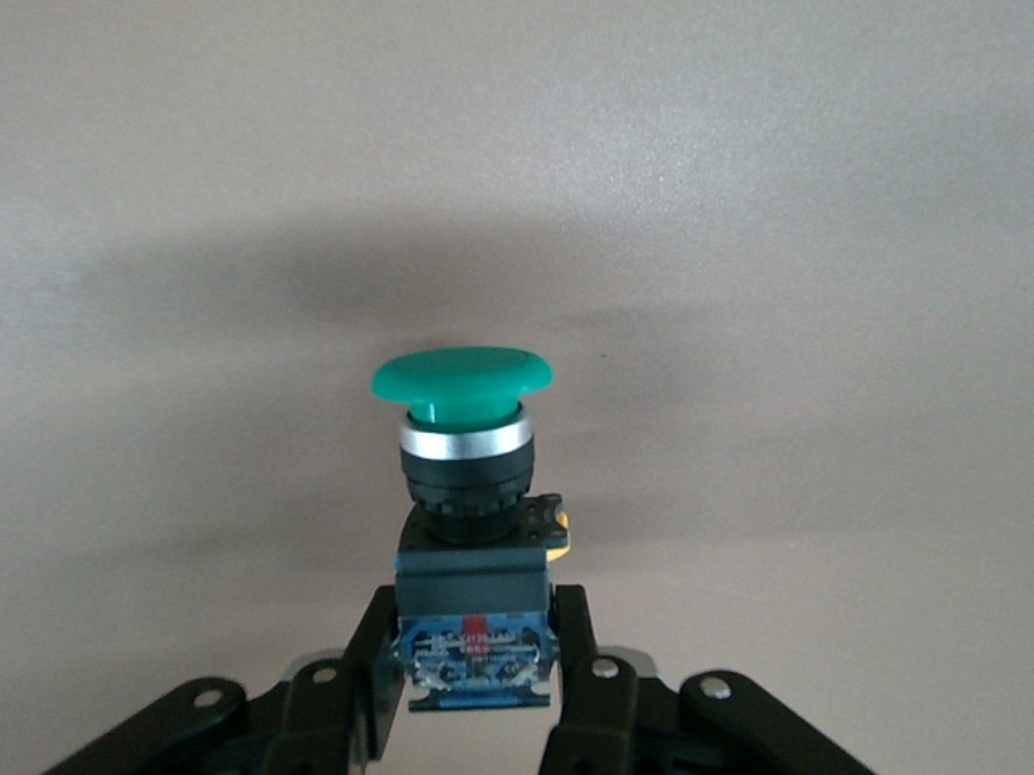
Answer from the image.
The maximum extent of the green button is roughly 3.7 centimetres.
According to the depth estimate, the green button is 13.1 centimetres from the camera.
